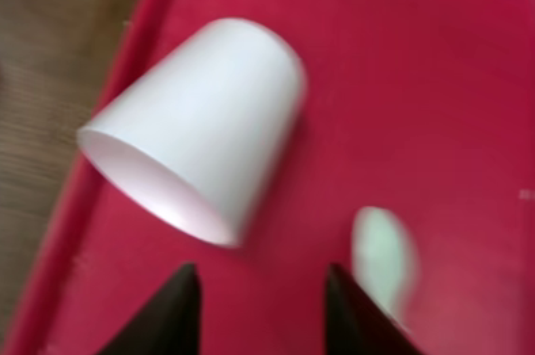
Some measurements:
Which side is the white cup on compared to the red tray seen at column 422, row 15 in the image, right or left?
left
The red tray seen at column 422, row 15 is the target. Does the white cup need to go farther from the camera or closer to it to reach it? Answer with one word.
farther
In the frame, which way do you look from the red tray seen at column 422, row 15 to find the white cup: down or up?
down
